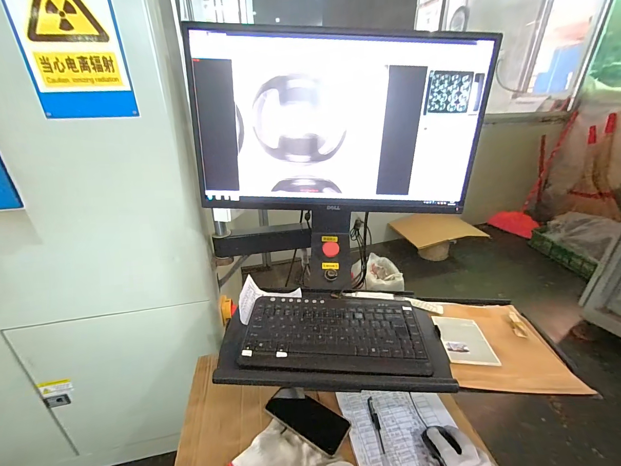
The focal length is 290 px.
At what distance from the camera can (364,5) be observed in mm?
2015

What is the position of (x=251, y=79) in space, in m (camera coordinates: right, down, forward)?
(-0.106, -0.273, 0.510)

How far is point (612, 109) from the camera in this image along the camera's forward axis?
6.377 ft

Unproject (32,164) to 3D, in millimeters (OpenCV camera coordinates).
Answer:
(-542, -133, 557)

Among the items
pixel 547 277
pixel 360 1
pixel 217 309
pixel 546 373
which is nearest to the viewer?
pixel 546 373

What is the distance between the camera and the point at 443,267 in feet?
6.987

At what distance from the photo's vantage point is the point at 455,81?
20.36 inches

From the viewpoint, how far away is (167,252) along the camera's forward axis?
70.0cm

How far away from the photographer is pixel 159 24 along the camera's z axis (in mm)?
521

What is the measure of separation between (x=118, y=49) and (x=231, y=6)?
1333 mm

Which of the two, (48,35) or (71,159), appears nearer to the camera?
(48,35)

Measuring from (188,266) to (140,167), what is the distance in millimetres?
253

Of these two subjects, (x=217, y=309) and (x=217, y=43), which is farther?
(x=217, y=309)

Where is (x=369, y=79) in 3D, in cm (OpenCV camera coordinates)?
(10.9, -28.2, 52.6)

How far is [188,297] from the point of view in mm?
740

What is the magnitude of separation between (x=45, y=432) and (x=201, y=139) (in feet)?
3.222

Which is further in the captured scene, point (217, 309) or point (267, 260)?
point (267, 260)

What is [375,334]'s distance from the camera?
505 millimetres

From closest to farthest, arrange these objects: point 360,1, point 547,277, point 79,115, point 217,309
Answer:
point 79,115, point 217,309, point 547,277, point 360,1

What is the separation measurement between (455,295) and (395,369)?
1740 mm

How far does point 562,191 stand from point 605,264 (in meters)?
1.195

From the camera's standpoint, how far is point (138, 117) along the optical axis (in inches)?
22.08

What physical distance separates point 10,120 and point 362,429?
870mm
